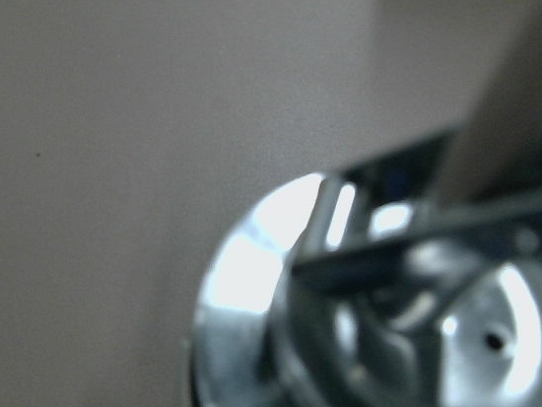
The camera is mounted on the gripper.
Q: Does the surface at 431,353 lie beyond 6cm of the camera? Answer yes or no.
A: yes
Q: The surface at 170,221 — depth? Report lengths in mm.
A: 246mm
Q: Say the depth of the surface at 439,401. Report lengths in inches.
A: 3.6in
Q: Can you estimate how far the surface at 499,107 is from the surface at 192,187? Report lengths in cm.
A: 20.8cm
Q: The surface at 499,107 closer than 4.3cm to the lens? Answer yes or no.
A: no
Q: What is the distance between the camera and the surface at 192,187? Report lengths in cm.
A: 25.9cm
